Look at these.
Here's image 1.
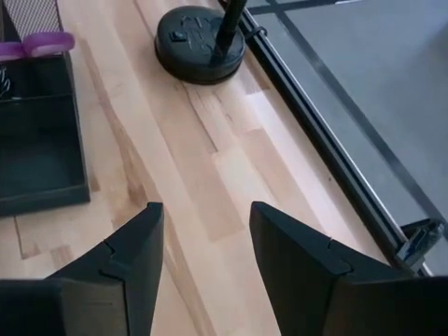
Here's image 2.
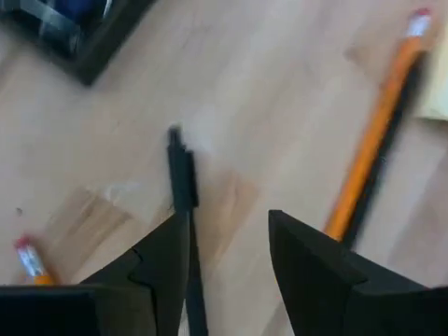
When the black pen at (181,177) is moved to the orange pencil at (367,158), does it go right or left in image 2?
right
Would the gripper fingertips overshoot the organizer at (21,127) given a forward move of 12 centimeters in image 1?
no
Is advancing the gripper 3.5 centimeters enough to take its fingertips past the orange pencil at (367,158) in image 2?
no
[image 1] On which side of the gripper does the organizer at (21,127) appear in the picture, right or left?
left
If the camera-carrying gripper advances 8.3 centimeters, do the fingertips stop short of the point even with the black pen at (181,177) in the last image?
no
